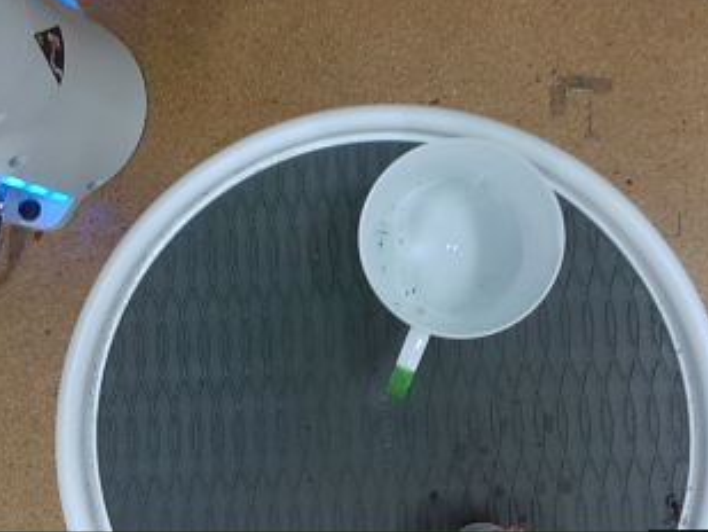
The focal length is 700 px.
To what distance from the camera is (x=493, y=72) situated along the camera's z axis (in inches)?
20.28

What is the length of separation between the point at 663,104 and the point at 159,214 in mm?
368

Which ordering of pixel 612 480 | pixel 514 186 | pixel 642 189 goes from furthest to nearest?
pixel 642 189 → pixel 612 480 → pixel 514 186

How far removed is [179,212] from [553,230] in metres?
0.175

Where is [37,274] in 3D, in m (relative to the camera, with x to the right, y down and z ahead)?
(-0.234, 0.006, 0.529)

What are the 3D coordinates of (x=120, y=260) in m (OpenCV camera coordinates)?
(-0.109, -0.003, 0.330)

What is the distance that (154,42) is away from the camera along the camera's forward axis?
0.538 meters

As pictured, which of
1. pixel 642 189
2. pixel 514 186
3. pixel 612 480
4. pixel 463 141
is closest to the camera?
pixel 463 141

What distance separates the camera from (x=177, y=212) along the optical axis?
33.5 cm

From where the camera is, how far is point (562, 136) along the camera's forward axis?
1.662 ft

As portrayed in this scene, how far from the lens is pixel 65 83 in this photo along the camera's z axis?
0.440 metres

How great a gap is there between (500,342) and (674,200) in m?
0.248

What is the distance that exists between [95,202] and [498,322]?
0.374 meters

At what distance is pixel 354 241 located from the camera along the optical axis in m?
0.334

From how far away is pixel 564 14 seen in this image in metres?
0.515

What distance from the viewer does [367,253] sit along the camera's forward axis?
0.267m

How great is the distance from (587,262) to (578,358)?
4.4cm

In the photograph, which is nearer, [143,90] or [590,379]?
[590,379]

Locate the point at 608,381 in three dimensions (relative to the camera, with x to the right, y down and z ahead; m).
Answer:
(0.115, 0.053, 0.318)

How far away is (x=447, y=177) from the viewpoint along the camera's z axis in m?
0.314

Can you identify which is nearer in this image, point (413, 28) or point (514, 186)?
point (514, 186)

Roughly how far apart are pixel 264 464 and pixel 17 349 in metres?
0.287

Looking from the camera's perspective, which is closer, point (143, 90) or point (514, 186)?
point (514, 186)
